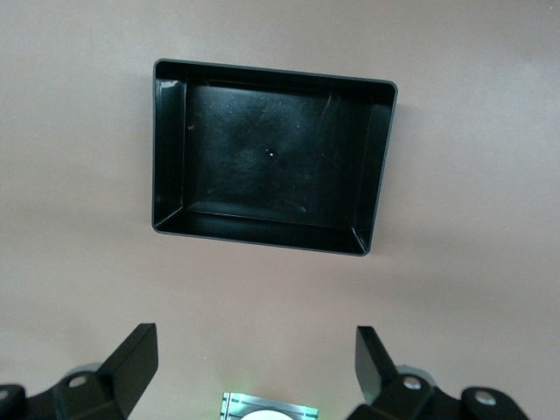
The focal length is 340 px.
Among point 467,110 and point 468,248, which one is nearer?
point 467,110

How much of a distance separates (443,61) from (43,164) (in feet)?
2.25

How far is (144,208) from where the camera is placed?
0.60 meters

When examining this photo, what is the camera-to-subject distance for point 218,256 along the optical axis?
2.010ft

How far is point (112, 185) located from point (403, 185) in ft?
1.64

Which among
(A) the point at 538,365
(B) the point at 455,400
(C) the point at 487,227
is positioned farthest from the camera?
(A) the point at 538,365

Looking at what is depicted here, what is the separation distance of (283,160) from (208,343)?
38.3 cm

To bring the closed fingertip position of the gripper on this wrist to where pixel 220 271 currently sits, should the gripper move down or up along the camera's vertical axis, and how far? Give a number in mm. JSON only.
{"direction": "down", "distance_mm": 50}

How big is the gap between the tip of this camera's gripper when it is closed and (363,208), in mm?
409

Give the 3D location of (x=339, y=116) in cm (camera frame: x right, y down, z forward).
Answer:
(9.1, -15.1, 54.0)

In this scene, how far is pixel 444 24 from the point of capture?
0.50m

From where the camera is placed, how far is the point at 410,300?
609mm

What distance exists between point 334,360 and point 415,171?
383 mm

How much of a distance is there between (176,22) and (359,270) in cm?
50.7

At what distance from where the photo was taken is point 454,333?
2.031 feet

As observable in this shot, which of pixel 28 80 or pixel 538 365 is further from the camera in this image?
pixel 538 365

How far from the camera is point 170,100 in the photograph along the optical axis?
503 millimetres

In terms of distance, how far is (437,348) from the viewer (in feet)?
2.06

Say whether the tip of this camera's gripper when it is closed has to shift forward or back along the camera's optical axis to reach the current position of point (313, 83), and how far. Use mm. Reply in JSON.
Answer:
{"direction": "forward", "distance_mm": 322}

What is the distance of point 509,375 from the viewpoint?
0.63 m

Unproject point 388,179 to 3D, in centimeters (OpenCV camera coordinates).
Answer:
(17.7, -5.2, 56.2)

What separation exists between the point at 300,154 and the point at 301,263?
0.635 ft

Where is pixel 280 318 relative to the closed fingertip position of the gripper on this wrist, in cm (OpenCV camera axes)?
(0.7, 14.0, 47.0)

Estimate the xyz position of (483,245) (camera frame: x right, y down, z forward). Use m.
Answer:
(0.345, 0.058, 0.576)

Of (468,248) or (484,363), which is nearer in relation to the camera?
(468,248)

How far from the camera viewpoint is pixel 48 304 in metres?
0.66

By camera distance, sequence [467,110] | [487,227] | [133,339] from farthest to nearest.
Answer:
1. [487,227]
2. [467,110]
3. [133,339]
